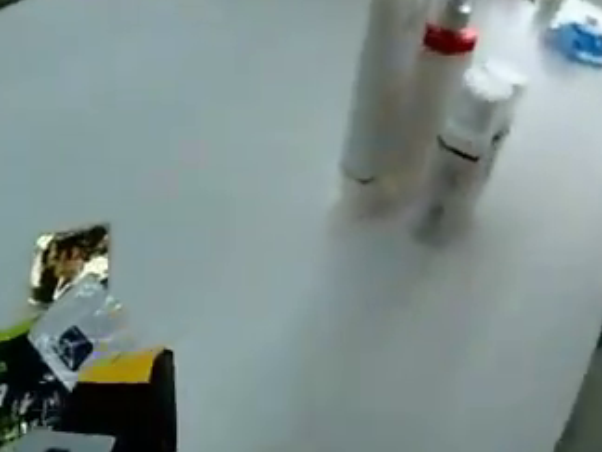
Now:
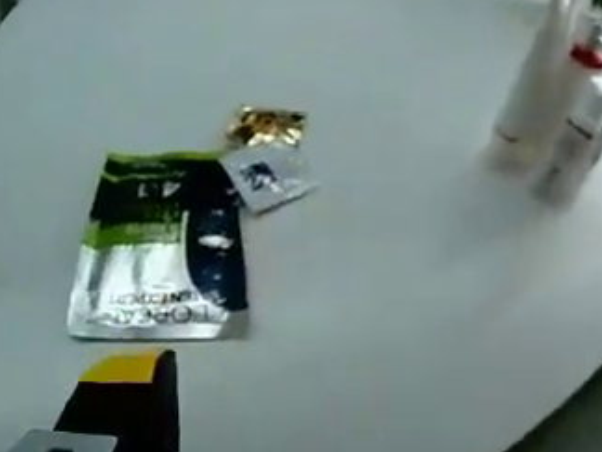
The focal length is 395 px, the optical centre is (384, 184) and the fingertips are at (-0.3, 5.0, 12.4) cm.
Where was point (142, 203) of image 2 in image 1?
out of view
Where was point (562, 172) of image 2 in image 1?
[447, 207]
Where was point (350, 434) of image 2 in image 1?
out of view
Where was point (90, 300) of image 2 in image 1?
out of view
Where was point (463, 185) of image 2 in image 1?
[319, 263]
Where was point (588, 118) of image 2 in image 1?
[469, 133]
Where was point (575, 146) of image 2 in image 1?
[458, 173]
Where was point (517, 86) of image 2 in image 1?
[359, 108]
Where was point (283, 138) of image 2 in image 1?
[88, 274]
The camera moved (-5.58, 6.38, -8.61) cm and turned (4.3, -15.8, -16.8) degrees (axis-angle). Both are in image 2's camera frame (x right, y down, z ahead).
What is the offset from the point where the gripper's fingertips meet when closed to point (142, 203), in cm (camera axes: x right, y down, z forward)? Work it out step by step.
Same point in image 1: out of view, so can't triangulate
Depth by eye ≈ 23.6 cm
Right of the camera ≈ -16.8 cm
Down from the camera ≈ 1.3 cm
Offset = (right, down, depth) - fingertips = (-16.8, 1.3, 23.6) - (-0.3, 5.0, 12.4) = (-16.5, -3.7, 11.2) cm
Is that point where the fingertips would close? no
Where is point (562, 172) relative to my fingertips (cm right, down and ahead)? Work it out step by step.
Same point in image 1: (447, 207)
Lens distortion: large, but it has little effect on this depth
Without the rotation = (447, 207) rotated by (-4.3, 15.8, 16.8) degrees = (551, 276)
Disparity in y = 276 - 172 = 104 px
Pixels from centre = 276 - 184 = 92 px
Depth = (focal length * move down - pixels from centre * move ahead) / disparity = (395 * 6.38 - 92 * (-8.61)) / 104 = (2520.1 - (-792.12)) / 104 = 3312.22 / 104 = 31.8 cm
Right of the camera ≈ 15.4 cm
Down from the camera ≈ -1.1 cm
Offset = (right, down, depth) - fingertips = (15.4, -1.1, 31.8) - (-0.3, 5.0, 12.4) = (15.7, -6.1, 19.4) cm
Is that point where the fingertips would close? no
